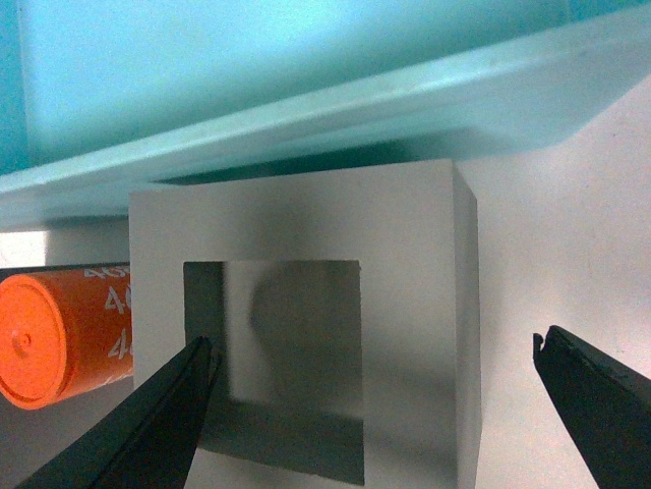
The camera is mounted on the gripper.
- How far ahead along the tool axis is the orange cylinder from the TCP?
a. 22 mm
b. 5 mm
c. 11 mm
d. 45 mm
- a
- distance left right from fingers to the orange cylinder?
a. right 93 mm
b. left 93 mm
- b
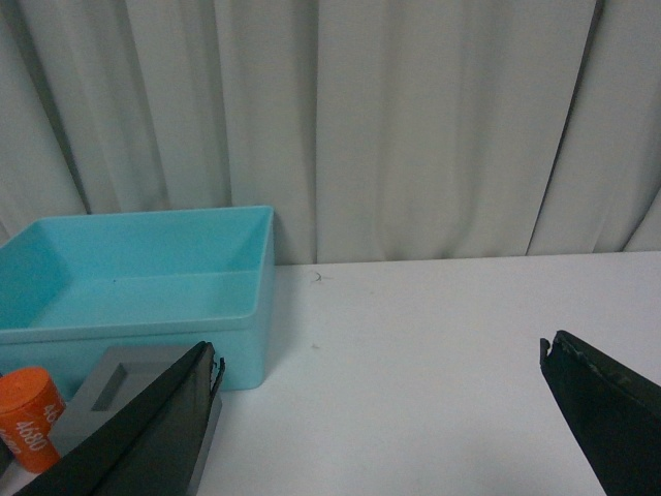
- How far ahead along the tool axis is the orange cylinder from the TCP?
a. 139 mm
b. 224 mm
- a
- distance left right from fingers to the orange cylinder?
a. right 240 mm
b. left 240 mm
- b
